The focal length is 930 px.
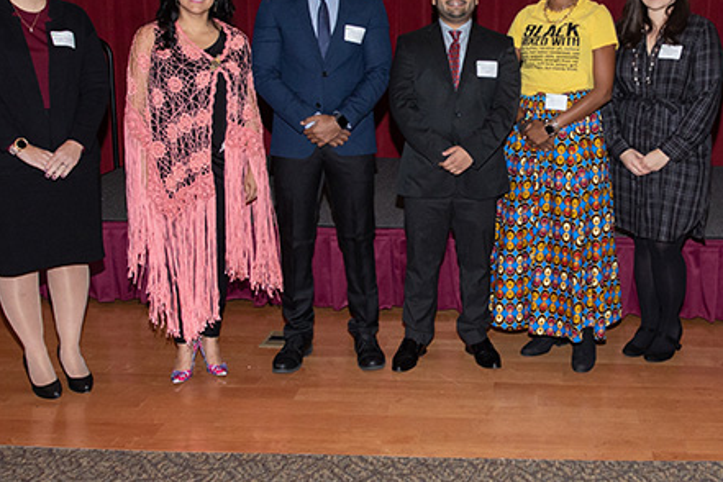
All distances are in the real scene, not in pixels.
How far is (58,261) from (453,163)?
1.40 m

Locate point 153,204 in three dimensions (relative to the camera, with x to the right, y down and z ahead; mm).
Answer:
(-715, -135, 3364)

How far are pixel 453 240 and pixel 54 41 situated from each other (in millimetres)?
1656

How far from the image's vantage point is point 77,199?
3345 millimetres

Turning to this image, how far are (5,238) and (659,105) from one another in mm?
2289

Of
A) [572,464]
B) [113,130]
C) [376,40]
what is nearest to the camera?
[572,464]

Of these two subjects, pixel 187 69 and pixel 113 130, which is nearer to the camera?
pixel 187 69

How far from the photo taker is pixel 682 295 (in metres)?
3.49

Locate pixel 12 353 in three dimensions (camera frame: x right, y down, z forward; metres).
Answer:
(-1.39, 0.44, 4.01)

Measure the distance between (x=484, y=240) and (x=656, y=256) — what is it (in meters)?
0.66

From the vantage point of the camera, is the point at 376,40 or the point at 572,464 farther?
the point at 376,40

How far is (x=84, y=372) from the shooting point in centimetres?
361

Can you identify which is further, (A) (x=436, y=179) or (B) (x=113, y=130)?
(B) (x=113, y=130)

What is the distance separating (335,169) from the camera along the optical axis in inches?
135

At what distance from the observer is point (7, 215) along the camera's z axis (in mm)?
3255

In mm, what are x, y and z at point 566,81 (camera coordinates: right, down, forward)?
(739, -576, 3256)

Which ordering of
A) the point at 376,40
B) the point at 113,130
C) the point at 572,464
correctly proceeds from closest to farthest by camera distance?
the point at 572,464 → the point at 376,40 → the point at 113,130

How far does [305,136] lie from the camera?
11.0ft

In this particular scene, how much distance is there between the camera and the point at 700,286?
3.98 metres

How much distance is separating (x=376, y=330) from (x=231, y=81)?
3.72ft

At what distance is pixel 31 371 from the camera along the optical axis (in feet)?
11.6

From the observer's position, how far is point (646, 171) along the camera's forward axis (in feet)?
10.7

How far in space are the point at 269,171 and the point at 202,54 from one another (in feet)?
2.05
